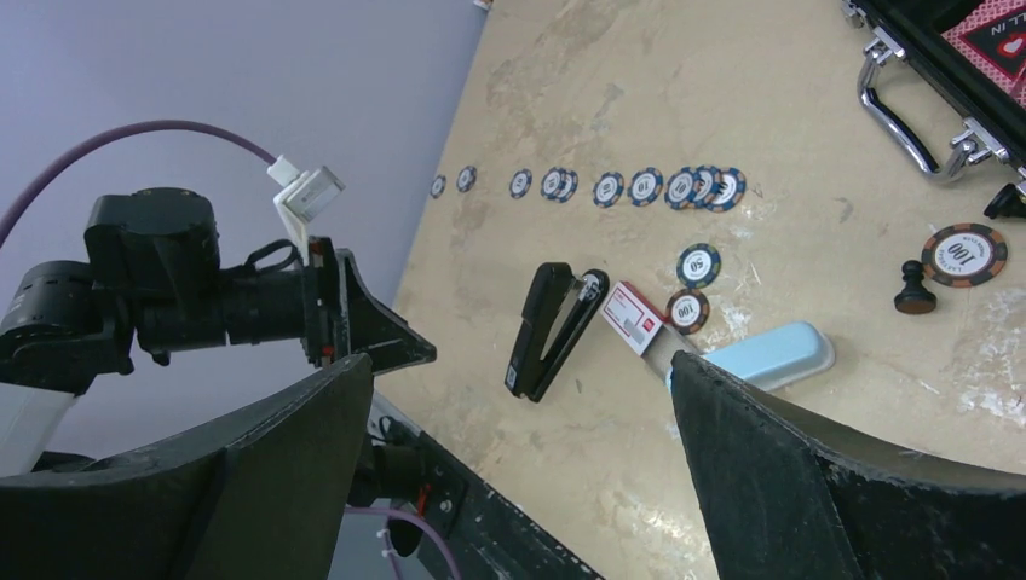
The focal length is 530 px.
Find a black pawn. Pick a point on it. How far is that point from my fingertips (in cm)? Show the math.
Where the fingertips would meet: at (515, 390), depth ≈ 14.8 cm
Black pawn: at (914, 301), depth ≈ 31.3 cm
Forward = object depth − fingertip depth = 31.3 − 14.8 = 16.5 cm
Right of the fingertips ≈ 23.8 cm
Down from the fingertips ≈ -2.4 cm
Total distance = √(forward² + right² + down²) = √(16.5² + 23.8² + (-2.4)²) = 29.1 cm
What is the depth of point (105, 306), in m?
0.35
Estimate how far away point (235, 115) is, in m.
0.73
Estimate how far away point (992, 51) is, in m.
0.31
